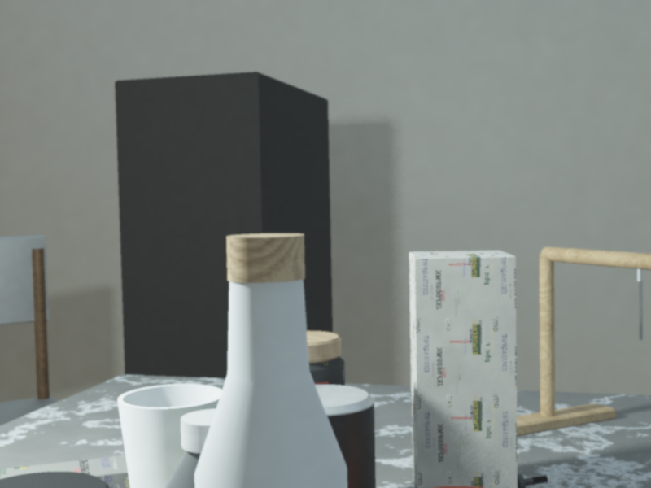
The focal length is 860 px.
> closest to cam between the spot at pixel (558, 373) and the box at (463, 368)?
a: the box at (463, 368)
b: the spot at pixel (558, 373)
a
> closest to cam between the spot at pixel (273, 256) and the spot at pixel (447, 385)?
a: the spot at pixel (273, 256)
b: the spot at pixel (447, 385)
a
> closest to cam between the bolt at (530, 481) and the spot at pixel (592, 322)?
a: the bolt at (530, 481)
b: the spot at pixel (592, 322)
a
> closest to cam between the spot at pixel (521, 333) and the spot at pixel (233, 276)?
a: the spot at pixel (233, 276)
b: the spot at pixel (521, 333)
a
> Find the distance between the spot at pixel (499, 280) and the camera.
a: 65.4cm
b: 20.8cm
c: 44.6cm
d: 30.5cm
a
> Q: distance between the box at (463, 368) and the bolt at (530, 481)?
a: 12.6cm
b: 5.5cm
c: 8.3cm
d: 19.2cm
a
